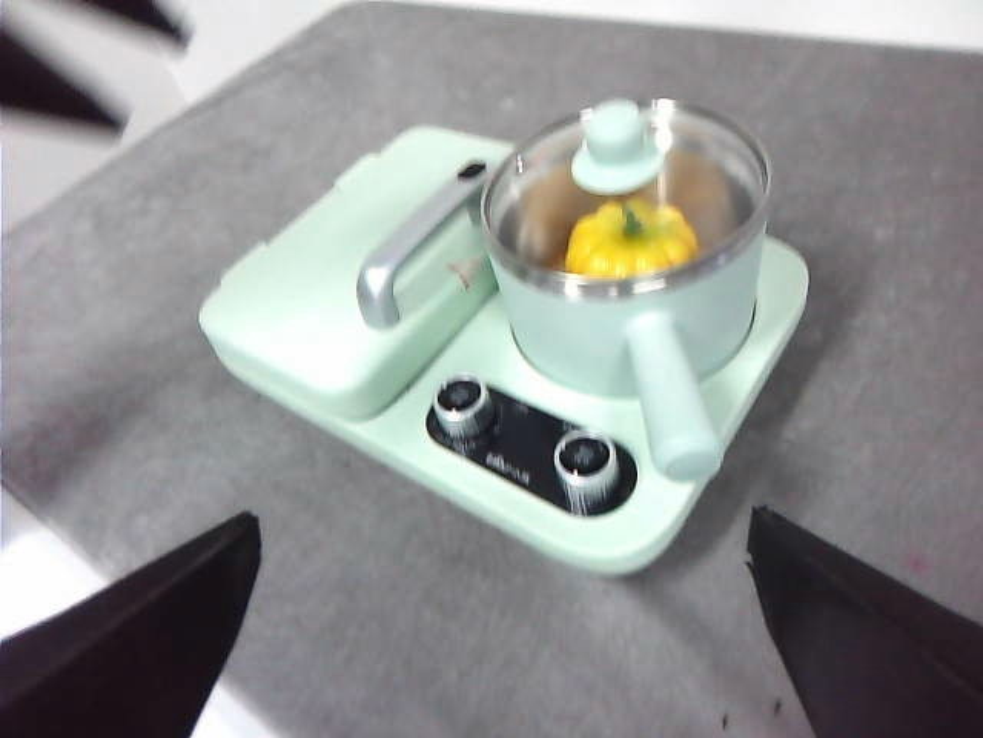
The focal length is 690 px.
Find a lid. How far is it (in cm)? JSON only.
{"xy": [636, 172], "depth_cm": 35.7}
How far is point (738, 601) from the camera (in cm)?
36.9
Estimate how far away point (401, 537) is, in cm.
43.4
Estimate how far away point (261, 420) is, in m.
0.523
